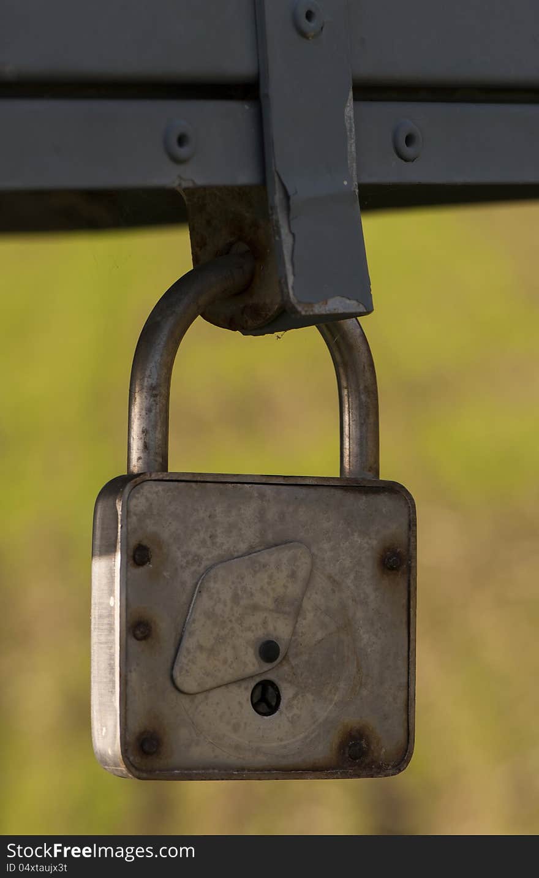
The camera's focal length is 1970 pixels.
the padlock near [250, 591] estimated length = 10.0 cm
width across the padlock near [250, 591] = 6.2 cm
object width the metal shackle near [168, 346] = 4.9 cm
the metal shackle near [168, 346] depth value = 38.7 cm
